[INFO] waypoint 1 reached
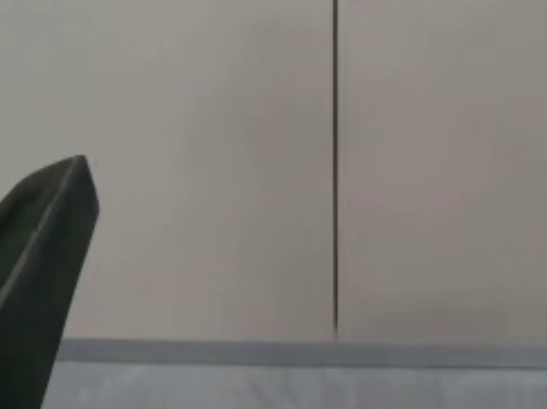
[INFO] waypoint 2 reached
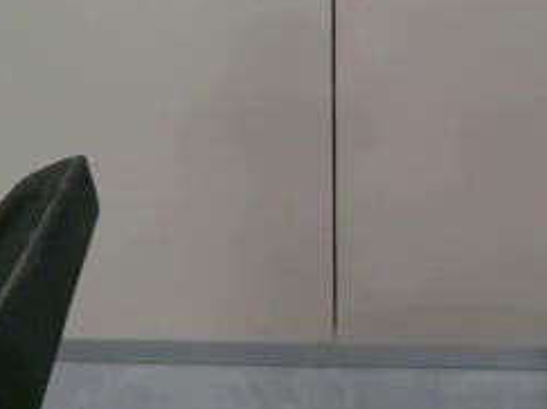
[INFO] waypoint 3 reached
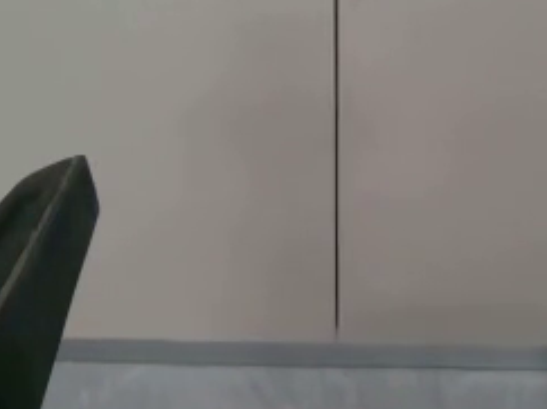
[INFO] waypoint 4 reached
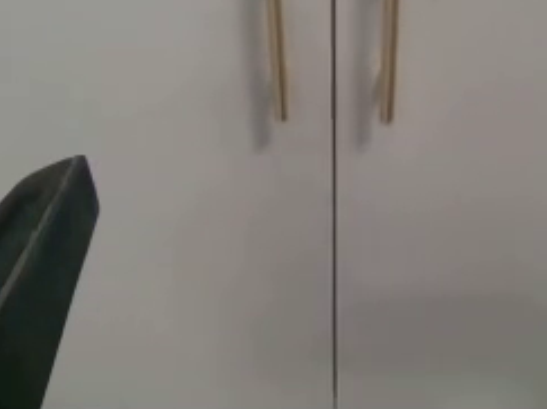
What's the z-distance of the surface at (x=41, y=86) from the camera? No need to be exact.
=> Roughly 58 centimeters
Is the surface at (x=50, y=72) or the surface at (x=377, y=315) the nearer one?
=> The surface at (x=50, y=72)
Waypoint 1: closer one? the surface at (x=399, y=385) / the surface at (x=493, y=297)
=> The surface at (x=493, y=297)
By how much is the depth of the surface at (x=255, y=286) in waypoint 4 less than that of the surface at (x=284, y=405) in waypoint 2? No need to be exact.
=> 12 centimeters
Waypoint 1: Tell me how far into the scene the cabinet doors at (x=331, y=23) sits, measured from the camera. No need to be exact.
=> Roughly 53 centimeters
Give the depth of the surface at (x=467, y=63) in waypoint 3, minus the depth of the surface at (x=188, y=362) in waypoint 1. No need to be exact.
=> -34 centimeters
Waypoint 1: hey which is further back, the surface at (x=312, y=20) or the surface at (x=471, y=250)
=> The surface at (x=471, y=250)
